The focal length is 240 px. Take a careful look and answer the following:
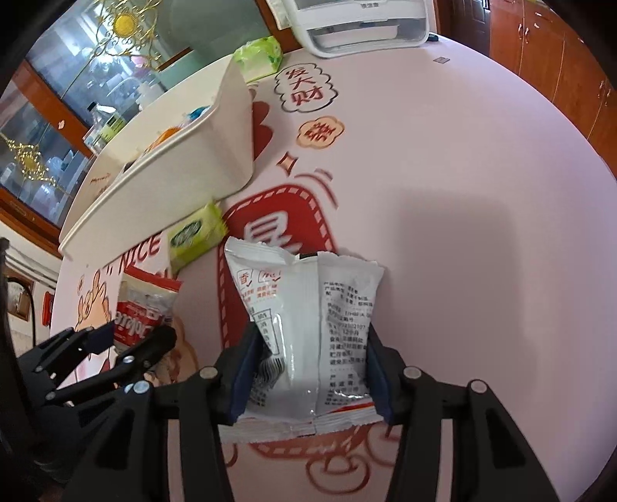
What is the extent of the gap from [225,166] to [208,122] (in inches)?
1.79

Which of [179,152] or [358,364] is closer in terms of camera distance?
[358,364]

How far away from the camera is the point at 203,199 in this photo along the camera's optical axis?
20.1 centimetres

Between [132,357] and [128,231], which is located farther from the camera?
[128,231]

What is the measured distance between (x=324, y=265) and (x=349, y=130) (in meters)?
0.166

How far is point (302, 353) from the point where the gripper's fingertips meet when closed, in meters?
0.042

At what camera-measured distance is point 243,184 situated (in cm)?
20.1

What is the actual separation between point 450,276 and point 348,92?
0.826ft

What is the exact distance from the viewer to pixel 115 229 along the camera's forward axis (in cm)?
19.4

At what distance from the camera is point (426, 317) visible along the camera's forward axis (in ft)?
0.414

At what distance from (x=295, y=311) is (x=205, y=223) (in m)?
0.135

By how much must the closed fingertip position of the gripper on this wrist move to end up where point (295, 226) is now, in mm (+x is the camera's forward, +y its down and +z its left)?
(47, -66, 12)

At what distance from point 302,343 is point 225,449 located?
123 mm

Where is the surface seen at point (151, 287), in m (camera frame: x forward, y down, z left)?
(0.147, 0.016, 0.118)

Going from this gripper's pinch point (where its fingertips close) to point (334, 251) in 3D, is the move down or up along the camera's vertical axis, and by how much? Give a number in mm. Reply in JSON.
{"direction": "up", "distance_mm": 46}

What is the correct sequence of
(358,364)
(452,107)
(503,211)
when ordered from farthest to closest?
(452,107) → (503,211) → (358,364)

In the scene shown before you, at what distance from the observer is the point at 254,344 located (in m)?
0.091

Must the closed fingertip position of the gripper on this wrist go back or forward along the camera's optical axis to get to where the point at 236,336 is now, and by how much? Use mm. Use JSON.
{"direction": "forward", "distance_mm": 27}

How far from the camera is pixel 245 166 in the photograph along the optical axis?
0.190m

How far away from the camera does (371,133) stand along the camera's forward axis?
0.638 feet

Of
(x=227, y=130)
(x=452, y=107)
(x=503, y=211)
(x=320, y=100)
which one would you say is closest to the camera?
(x=503, y=211)

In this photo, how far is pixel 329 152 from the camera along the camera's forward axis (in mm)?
197

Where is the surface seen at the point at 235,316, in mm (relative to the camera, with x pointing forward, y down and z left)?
(162, 37, 53)

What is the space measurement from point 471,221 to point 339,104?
7.81 inches

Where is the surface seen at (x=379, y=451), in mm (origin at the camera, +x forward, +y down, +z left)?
(103, 109, -41)

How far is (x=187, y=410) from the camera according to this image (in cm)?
5.4

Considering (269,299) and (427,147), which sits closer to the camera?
(269,299)
